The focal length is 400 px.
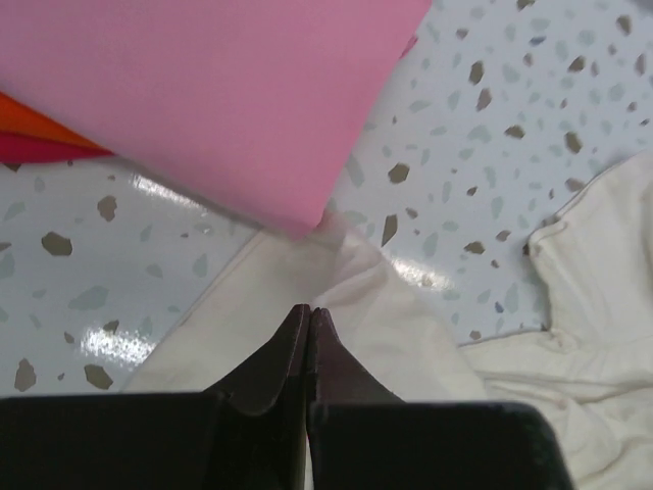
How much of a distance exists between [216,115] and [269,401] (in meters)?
0.184

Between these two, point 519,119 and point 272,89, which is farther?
point 519,119

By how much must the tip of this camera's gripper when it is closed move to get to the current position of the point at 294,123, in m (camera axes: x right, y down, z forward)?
(-0.014, -0.096, 0.080)

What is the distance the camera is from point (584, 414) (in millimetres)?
344

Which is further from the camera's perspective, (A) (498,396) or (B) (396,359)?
(A) (498,396)

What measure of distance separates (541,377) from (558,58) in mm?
284

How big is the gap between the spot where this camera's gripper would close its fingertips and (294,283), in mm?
149

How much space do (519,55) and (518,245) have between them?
16.5 centimetres

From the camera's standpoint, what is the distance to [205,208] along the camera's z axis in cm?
28.0

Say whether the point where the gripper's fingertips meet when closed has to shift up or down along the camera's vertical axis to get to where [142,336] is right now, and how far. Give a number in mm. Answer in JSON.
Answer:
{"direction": "down", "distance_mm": 36}

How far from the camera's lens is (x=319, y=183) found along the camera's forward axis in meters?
0.241

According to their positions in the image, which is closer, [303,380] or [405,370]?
[303,380]

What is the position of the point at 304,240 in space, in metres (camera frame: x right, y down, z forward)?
(-0.021, -0.006, 0.297)

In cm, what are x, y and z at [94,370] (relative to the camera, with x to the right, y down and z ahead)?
(-16.0, 8.2, 26.4)

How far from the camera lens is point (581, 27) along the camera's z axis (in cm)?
35.7

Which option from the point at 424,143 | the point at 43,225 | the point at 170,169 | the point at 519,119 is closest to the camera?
the point at 170,169

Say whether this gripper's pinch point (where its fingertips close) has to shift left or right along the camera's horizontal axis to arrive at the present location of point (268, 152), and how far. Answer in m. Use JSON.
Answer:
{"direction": "left", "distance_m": 0.028}

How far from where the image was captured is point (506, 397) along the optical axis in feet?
1.101

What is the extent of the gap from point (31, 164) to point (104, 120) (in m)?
0.094

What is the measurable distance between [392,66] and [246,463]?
0.802 feet

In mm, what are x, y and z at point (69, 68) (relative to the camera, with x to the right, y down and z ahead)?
(-130, -89, 194)

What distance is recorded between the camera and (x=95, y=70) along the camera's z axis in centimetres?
19.7

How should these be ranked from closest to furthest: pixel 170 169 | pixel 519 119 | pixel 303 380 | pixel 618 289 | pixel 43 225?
pixel 303 380 → pixel 170 169 → pixel 43 225 → pixel 519 119 → pixel 618 289

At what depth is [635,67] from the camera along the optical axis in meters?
0.372

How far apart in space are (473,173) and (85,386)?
0.330 meters

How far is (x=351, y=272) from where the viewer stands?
29.2cm

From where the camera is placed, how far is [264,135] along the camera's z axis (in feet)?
0.733
